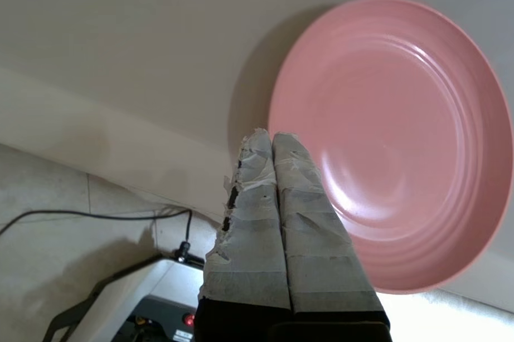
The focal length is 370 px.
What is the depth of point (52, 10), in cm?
20.6
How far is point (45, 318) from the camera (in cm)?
99.7
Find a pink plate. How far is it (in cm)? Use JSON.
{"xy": [390, 102], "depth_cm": 27.8}
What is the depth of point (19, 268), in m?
0.987
